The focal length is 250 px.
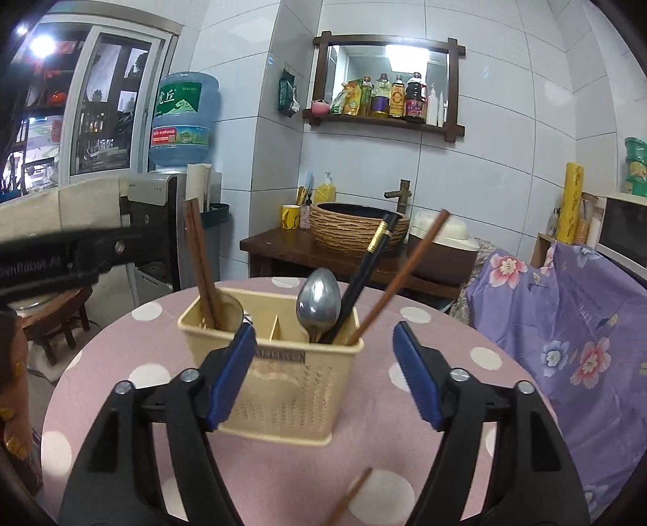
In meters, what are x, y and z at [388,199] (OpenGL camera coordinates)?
(0.301, 0.289, -1.121)

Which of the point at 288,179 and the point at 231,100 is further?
the point at 288,179

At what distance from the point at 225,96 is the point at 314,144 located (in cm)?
51.2

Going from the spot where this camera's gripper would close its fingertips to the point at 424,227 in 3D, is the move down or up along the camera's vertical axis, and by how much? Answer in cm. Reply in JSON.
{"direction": "up", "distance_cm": 13.2}

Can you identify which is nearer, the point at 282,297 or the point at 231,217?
the point at 282,297

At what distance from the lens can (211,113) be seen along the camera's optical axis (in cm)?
79.2

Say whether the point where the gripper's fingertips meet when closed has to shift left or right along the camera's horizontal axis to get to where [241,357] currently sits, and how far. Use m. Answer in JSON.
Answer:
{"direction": "left", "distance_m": 0.037}

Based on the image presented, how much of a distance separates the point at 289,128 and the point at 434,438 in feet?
3.923

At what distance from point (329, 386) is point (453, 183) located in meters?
1.105

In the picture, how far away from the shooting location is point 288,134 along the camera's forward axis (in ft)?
3.411

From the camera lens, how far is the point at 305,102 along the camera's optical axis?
1084 millimetres

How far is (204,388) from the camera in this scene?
0.072 meters

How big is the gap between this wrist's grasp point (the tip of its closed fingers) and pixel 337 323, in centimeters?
8.6

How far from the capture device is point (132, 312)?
376 millimetres

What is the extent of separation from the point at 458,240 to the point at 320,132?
0.870 meters

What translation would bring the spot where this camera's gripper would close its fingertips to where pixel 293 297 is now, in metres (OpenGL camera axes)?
(-0.029, 0.004, -0.094)

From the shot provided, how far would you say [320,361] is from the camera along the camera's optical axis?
168 millimetres

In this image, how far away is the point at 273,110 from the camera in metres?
0.874

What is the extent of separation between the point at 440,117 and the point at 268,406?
1164 mm

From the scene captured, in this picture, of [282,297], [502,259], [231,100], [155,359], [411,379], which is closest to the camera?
[411,379]

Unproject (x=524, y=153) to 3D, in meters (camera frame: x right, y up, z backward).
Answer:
(0.950, 0.511, -0.812)

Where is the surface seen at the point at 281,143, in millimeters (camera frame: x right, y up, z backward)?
(-191, 519, -1006)

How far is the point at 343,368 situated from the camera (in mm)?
172

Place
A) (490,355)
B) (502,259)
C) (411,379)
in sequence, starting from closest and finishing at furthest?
(411,379) → (490,355) → (502,259)

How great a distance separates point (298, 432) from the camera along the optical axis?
211 mm

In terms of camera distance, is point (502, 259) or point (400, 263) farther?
point (400, 263)

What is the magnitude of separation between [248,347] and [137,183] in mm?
986
